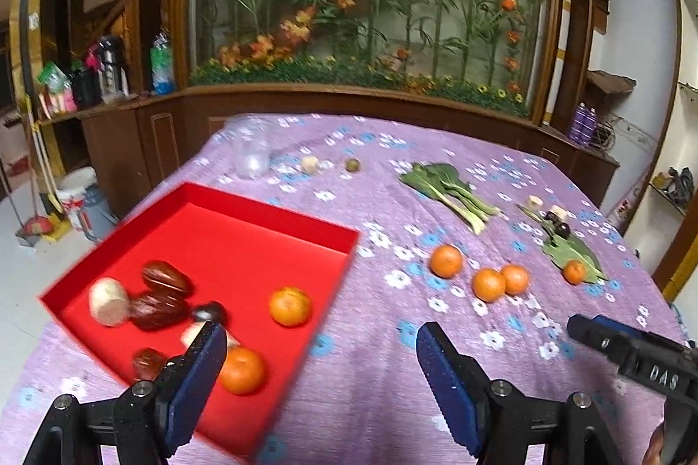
A gripper closing on the orange at column 288, row 306 needs an opening of about 3.4 centimeters.
The dark round fruit at column 212, row 311 has a depth from the camera of 22.8 centimeters.
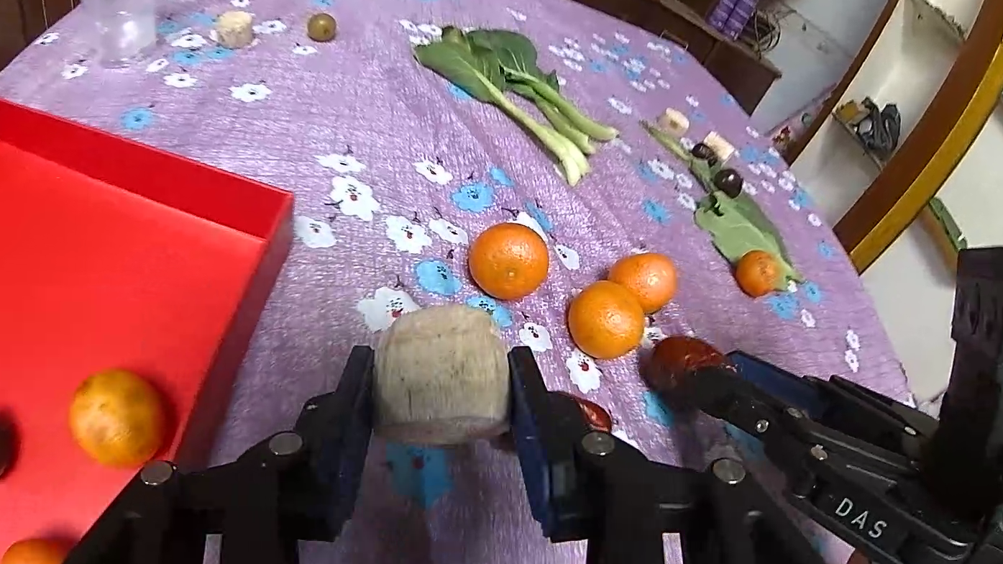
The orange at column 509, row 253 has a depth from the camera of 18.4 centimeters.
